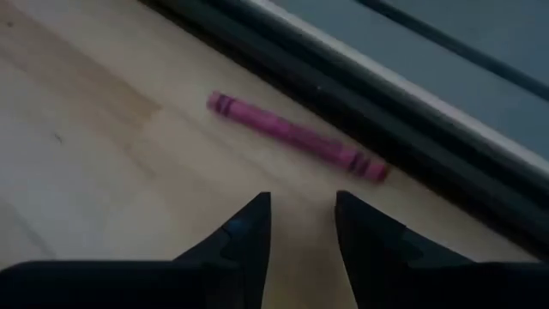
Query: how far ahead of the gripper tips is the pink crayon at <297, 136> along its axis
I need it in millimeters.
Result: Around 24mm
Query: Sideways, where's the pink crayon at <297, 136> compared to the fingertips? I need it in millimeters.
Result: 2mm to the left
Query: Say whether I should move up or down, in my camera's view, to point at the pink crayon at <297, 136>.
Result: Up
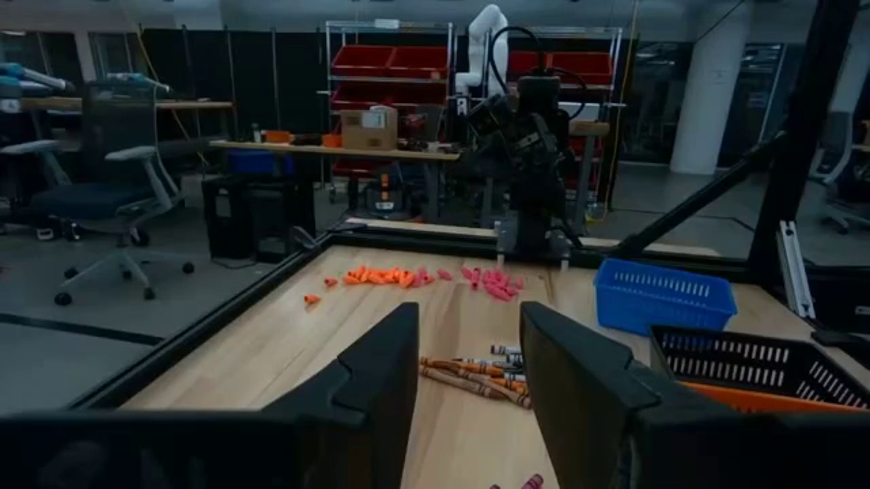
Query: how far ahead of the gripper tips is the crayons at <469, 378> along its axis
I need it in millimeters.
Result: Around 271mm
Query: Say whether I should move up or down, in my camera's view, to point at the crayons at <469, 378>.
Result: Down
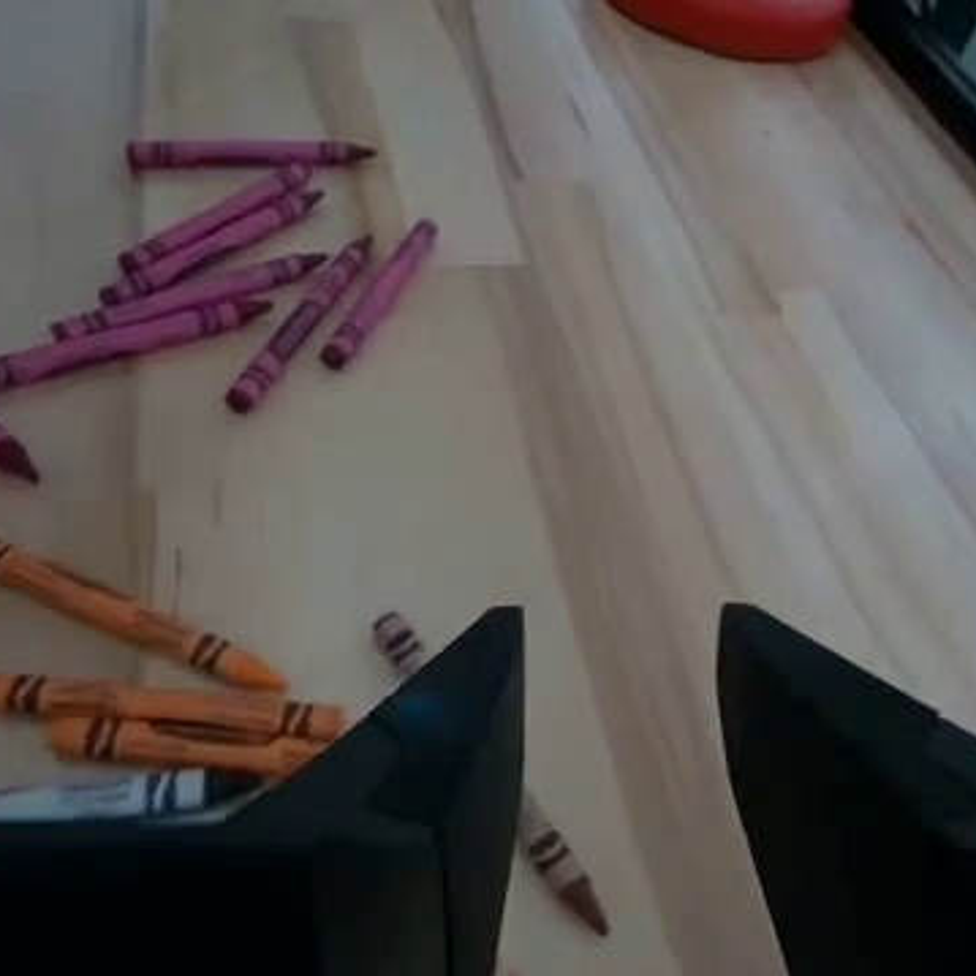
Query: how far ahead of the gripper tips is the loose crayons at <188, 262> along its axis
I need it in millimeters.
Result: Around 205mm
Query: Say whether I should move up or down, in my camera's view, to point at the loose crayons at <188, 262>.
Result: Up
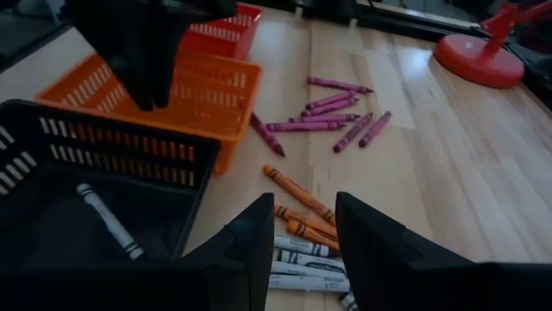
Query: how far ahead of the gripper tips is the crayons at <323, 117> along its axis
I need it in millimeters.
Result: Around 220mm
